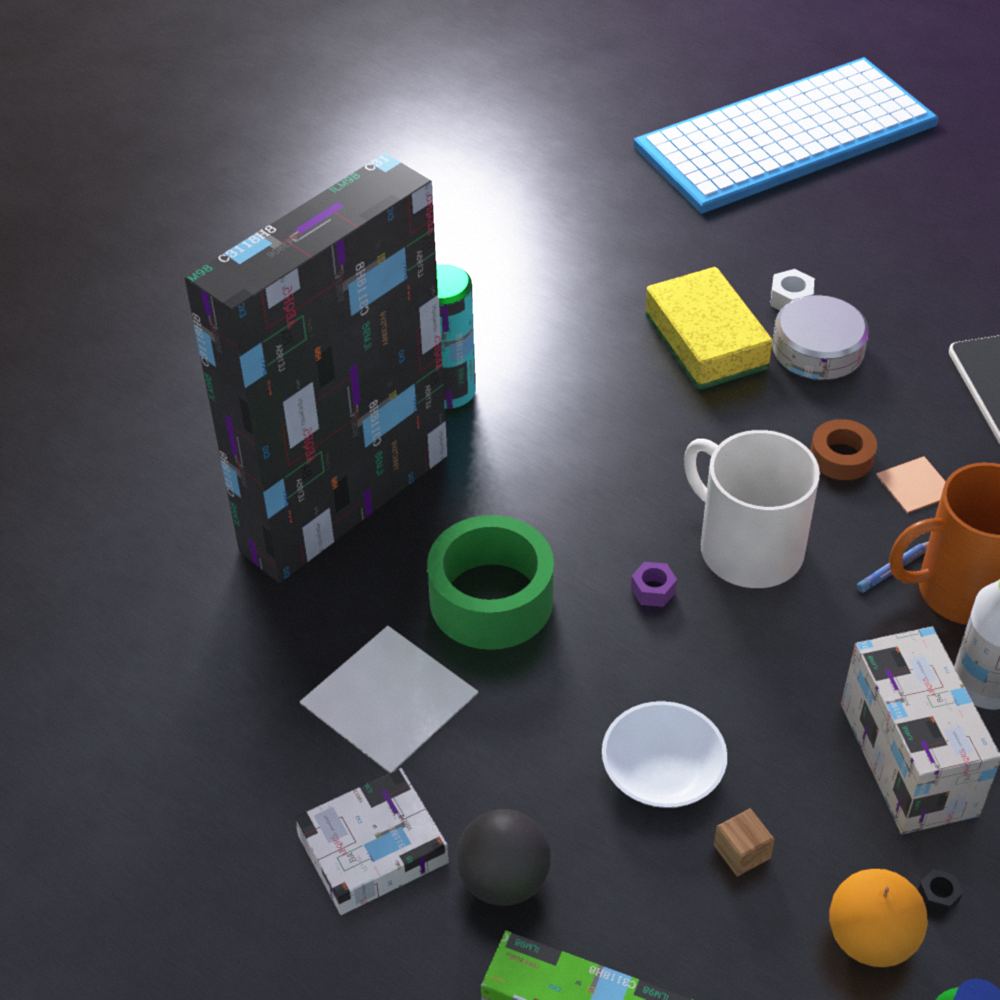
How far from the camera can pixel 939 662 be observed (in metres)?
1.238

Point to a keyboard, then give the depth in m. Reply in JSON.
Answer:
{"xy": [783, 134], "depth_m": 1.774}

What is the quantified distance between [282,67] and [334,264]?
74.6cm

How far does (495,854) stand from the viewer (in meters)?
1.156

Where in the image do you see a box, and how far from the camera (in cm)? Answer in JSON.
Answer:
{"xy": [371, 840], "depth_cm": 120.5}

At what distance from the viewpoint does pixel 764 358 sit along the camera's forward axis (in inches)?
60.95

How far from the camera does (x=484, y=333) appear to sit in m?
1.600

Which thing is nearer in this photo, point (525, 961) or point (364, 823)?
point (525, 961)

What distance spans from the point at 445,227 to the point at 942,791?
0.791 m

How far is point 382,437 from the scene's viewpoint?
1.400 metres

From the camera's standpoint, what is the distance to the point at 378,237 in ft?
4.119

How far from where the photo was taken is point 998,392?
152.6 cm

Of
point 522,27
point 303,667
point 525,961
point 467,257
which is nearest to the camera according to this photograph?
point 525,961

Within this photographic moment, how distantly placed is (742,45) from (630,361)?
54.0 centimetres

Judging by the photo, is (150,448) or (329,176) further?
(329,176)

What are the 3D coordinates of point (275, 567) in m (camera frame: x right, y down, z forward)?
(-0.184, 0.055, 1.385)

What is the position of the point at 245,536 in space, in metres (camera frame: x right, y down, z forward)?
(-0.210, 0.030, 1.393)

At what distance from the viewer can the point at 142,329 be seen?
161.0 cm

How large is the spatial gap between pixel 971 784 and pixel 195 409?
0.754m
